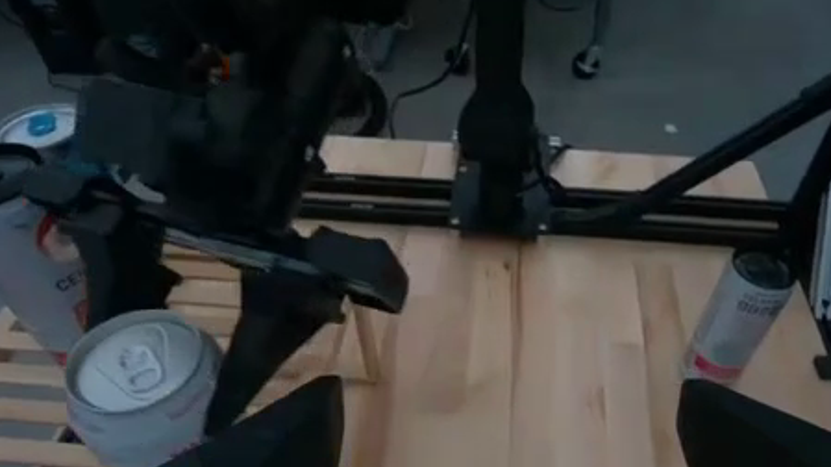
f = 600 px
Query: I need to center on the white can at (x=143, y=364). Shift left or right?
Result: To center on the white can at (x=143, y=364), the arm must translate left.
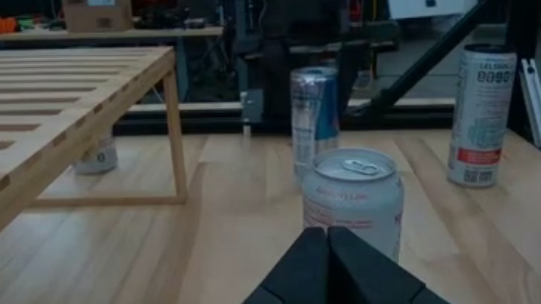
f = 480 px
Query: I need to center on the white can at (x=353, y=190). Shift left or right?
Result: To center on the white can at (x=353, y=190), the arm must translate right.
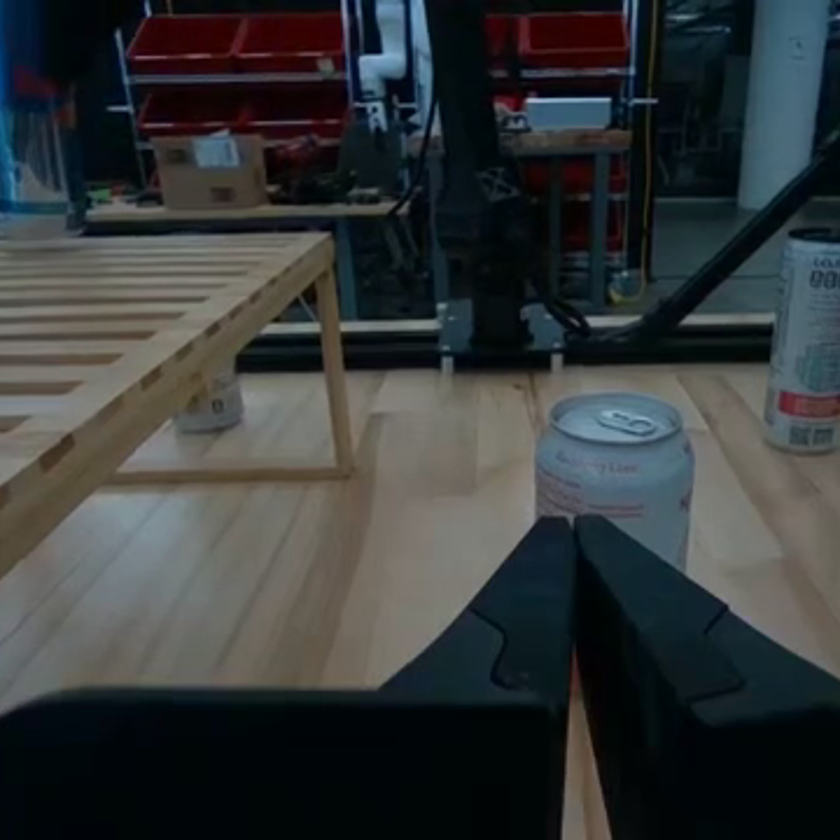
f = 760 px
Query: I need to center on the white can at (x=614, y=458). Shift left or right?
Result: To center on the white can at (x=614, y=458), the arm must translate right.
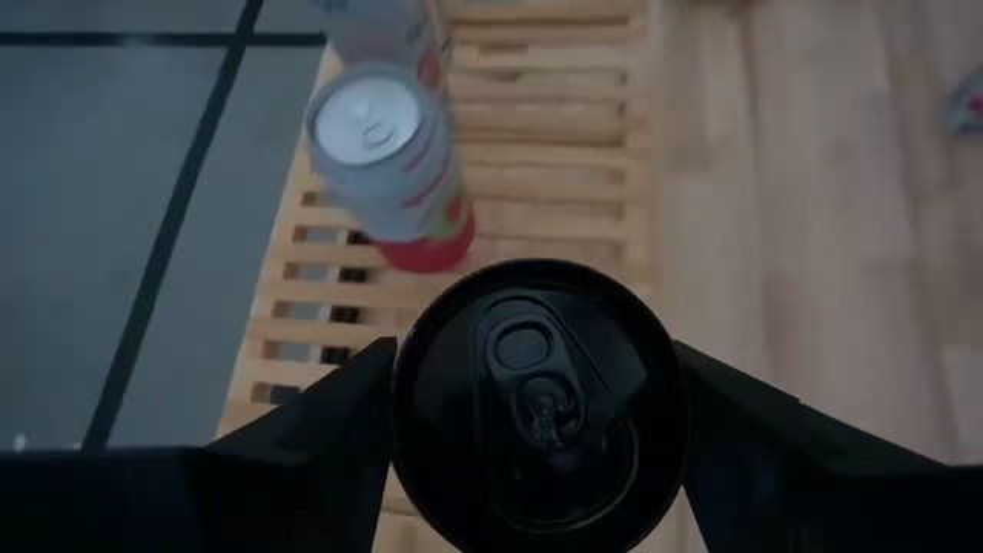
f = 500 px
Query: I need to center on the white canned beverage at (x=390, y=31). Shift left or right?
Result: To center on the white canned beverage at (x=390, y=31), the arm must translate left.
